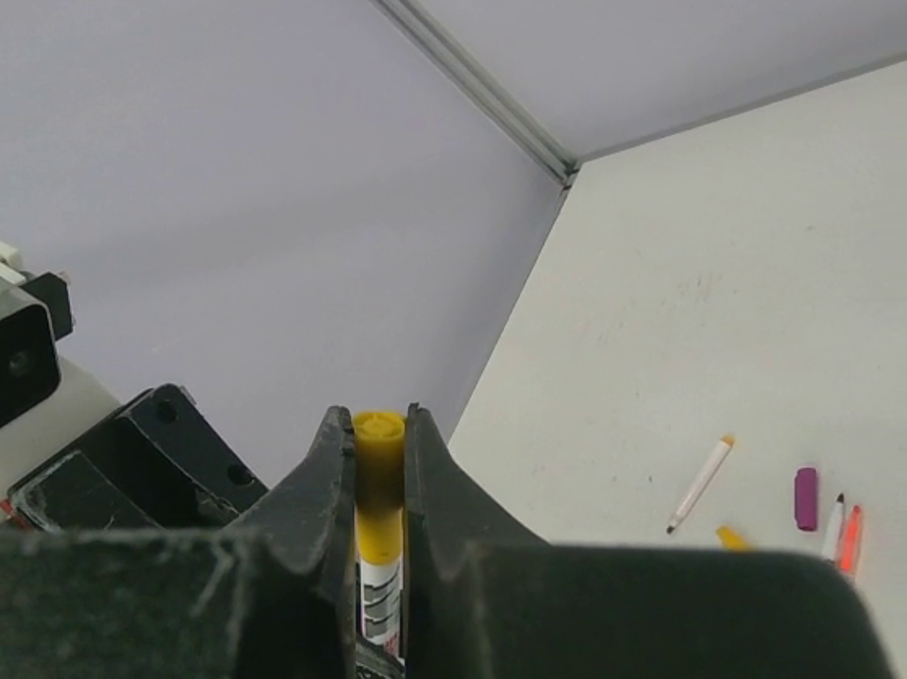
> If the two objects were actually the same size, which would look smaller in the image, the yellow cap seen at (377, 428) or the purple cap seen at (807, 484)?
the purple cap
> From the camera's angle, does the yellow cap seen at (377, 428) head right if it's pushed away from the purple cap seen at (807, 484)?
no
> To swap the places of the purple cap seen at (807, 484) and the yellow cap seen at (377, 428), which way in the image must the yellow cap seen at (377, 428) move, left or right?
right
